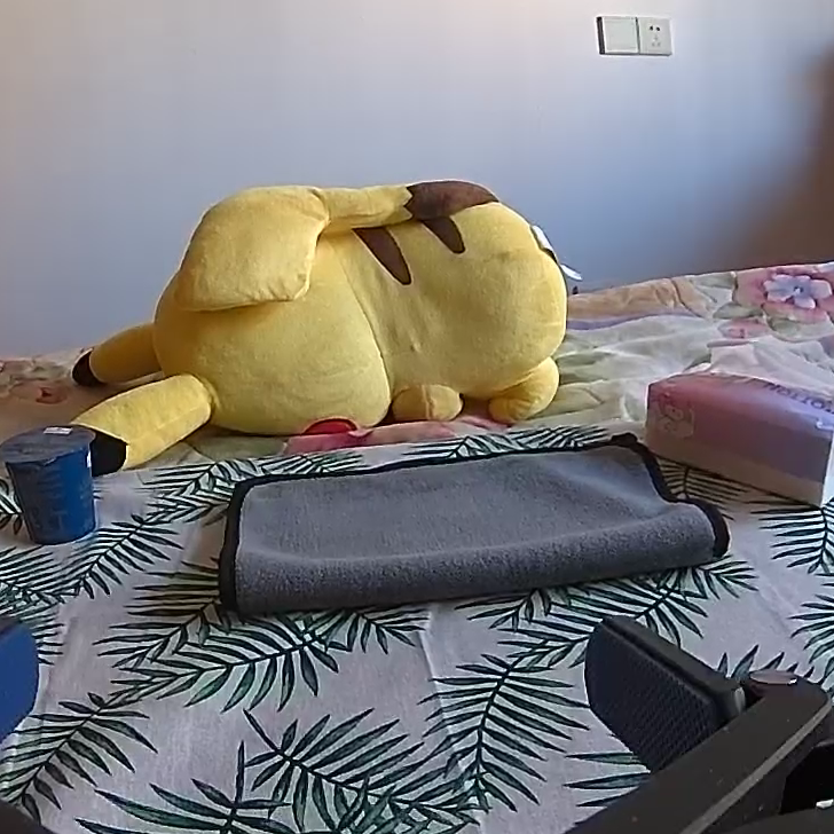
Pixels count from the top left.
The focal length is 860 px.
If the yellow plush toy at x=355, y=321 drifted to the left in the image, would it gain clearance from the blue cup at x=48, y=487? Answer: No
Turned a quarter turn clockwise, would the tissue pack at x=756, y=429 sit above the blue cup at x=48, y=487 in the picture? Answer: No
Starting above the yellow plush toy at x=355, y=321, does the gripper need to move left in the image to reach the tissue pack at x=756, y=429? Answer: No
